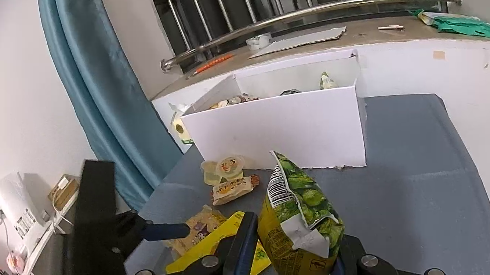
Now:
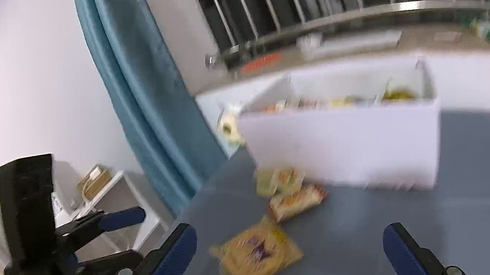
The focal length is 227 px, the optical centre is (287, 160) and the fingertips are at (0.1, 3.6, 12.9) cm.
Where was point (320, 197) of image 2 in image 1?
[254, 183]
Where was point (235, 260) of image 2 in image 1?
[184, 244]
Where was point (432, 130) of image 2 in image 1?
[355, 113]
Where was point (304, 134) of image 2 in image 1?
[241, 127]
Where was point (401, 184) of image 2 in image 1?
[333, 164]
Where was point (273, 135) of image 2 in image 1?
[213, 129]
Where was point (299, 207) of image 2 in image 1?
[234, 192]
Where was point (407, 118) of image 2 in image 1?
[331, 103]
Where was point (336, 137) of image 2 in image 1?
[267, 125]
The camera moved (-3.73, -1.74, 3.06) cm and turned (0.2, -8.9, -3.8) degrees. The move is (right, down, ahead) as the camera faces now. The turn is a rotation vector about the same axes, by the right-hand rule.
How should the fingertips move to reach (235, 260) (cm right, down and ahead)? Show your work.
Match in image 1: (184, 244)
Lens distortion: large, but it has little effect on this depth
With the camera's turn undone = (184, 244) rotated by (-0.2, 8.9, 3.8) degrees = (219, 235)
Shift in y = 235 - 260 = -25 px
Pixels from centre = 235 - 160 = 75 px
Depth = (focal length × move down - pixels from centre × move ahead) / shift = (227 × (-1.74) - 75 × 3.06) / (-25) = (-394.98 - 229.5) / (-25) = -624.48 / (-25) = 25.0 cm
Right of the camera ≈ -6.3 cm
Down from the camera ≈ 12.1 cm
From the fingertips = (right, down, depth) - fingertips = (-6.3, 12.1, 25.0) - (0.1, 3.6, 12.9) = (-6.4, 8.5, 12.1) cm
Between the fingers? no
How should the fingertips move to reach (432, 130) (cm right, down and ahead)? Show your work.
Match in image 1: (355, 113)
Lens distortion: too large to triangulate
Depth ≈ 20.1 cm
Right of the camera ≈ 15.2 cm
Down from the camera ≈ -3.1 cm
From the fingertips = (right, down, depth) - fingertips = (15.2, -3.1, 20.1) - (0.1, 3.6, 12.9) = (15.1, -6.7, 7.2) cm
Between the fingers? no
